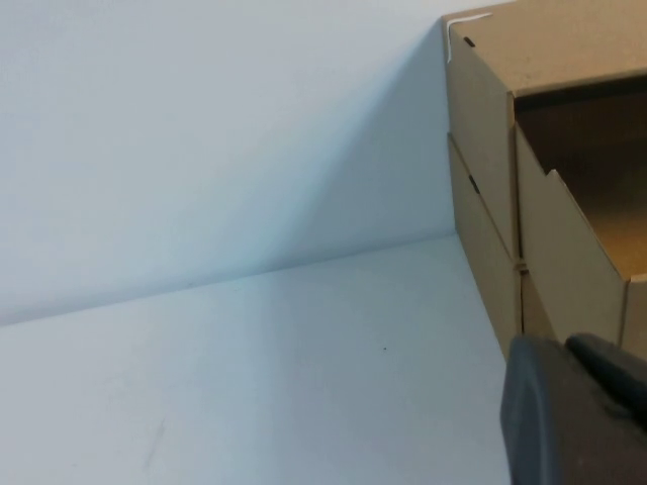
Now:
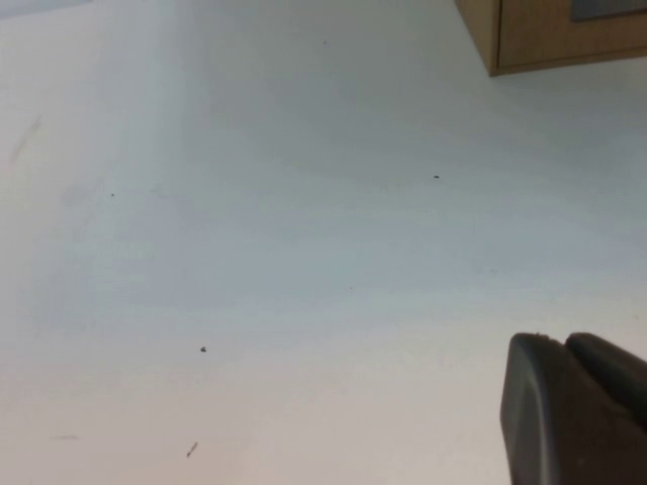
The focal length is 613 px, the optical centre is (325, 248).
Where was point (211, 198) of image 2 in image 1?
out of view
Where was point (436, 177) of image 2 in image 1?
out of view
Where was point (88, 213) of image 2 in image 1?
out of view
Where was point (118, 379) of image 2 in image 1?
out of view
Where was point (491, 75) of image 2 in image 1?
hidden
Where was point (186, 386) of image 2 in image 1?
out of view
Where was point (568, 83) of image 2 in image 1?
hidden
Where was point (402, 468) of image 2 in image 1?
out of view
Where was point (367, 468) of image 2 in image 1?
out of view
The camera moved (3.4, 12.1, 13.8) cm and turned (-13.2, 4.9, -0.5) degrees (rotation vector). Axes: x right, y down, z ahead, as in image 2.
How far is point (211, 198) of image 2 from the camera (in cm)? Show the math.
In image 1: out of view, so can't triangulate
Depth by eye ~ 32.3 cm
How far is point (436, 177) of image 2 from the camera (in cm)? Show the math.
In image 1: out of view, so can't triangulate
Depth by eye ~ 30.7 cm
